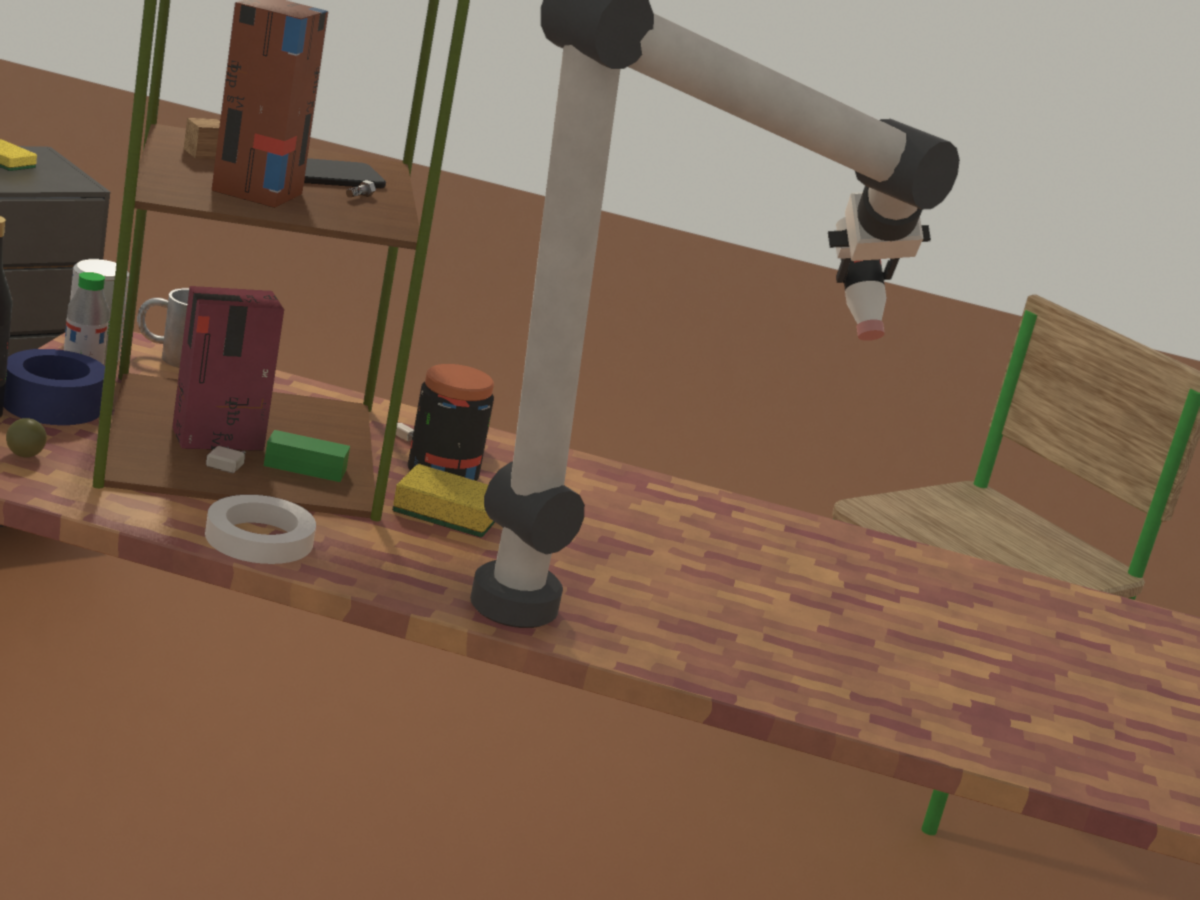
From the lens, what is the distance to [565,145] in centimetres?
174.9

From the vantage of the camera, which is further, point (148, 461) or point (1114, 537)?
point (1114, 537)

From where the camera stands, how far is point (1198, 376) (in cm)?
329.5

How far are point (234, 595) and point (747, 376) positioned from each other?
217.3 centimetres

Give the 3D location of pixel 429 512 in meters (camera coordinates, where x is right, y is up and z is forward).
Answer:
(-0.191, -0.070, 2.127)

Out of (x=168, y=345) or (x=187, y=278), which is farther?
(x=187, y=278)

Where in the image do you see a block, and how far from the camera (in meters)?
(306,455), 2.154 meters

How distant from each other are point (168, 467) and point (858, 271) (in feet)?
2.630

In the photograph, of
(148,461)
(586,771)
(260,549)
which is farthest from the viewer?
(586,771)

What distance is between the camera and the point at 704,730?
3536 mm

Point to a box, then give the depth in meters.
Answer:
(227,368), 2.140 meters

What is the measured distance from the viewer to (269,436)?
224.2 centimetres

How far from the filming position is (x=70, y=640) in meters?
3.383

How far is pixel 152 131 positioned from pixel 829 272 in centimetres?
466.2

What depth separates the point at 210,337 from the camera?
6.944ft

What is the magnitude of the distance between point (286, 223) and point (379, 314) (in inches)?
15.44

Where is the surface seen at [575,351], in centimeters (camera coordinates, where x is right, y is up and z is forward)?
(-2.4, 9.6, 184.3)

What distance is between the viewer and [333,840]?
298.8cm

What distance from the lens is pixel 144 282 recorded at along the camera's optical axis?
5.166m
